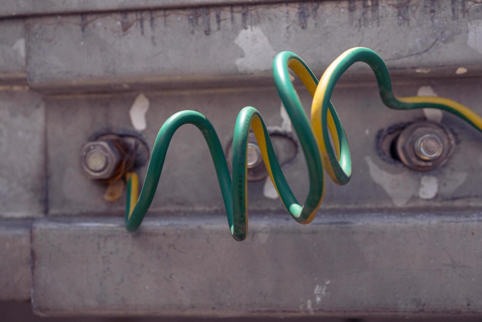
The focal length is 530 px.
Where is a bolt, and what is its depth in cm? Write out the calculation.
Location: (424, 145)
Edges: (396, 150), (454, 140)
Apparent size = √((454 − 396)² + (150 − 140)²) = 59 px
Actual size ≈ 2.2 cm
Depth = focal length × actual size ÷ apparent size = 530 × 2.2 ÷ 59 = 19.8 cm
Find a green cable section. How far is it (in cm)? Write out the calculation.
Location: (265, 144)
Edges: (128, 206), (448, 100)
Apparent size = √((448 − 128)² + (206 − 100)²) = 337 px
Actual size ≈ 10.3 cm
Depth = focal length × actual size ÷ apparent size = 530 × 10.3 ÷ 337 = 16.2 cm
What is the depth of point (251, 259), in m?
0.20
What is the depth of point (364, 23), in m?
0.20
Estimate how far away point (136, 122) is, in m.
0.21
